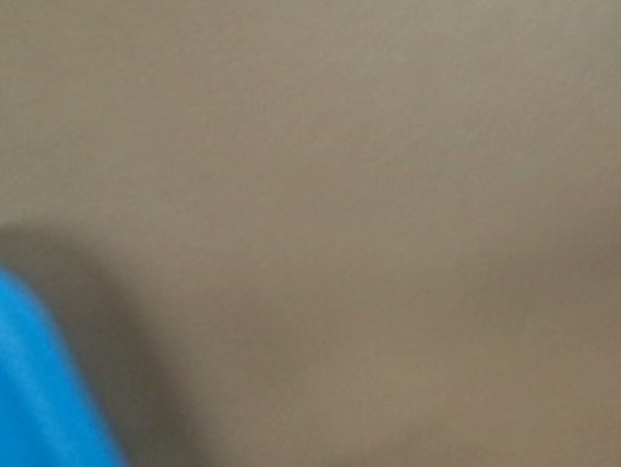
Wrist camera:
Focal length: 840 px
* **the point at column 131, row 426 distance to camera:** 293 millimetres
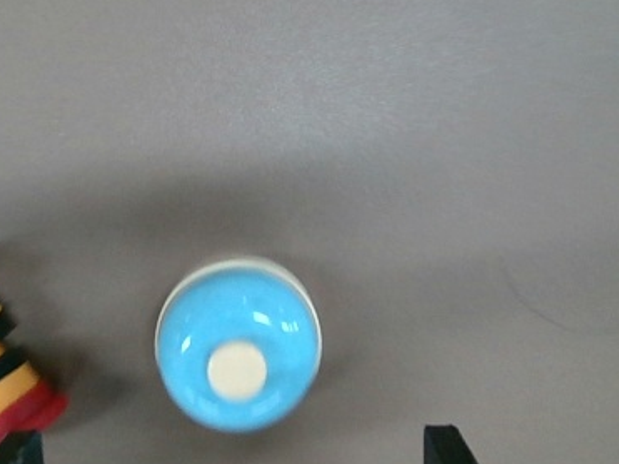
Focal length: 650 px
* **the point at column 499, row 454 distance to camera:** 274 millimetres
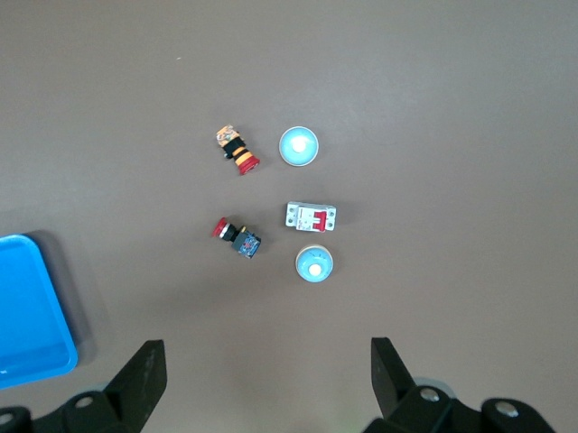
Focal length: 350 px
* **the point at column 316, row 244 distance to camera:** 610 millimetres
